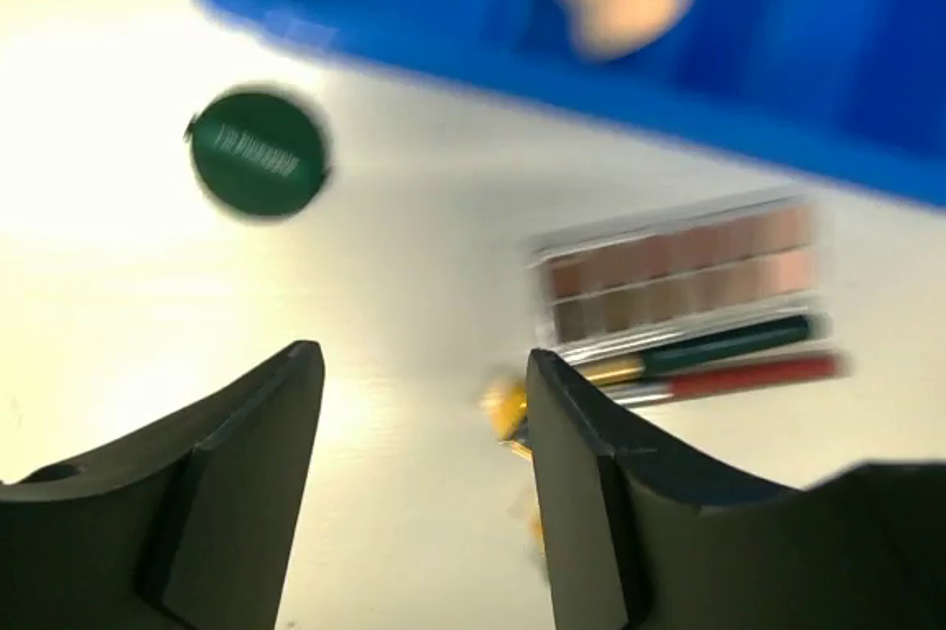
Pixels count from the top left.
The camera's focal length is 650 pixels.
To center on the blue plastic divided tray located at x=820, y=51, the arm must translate right.
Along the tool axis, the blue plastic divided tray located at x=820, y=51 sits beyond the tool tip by 6.8 in.
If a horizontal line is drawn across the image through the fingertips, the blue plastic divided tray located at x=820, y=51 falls above it.
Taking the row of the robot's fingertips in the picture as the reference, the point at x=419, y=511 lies below it.
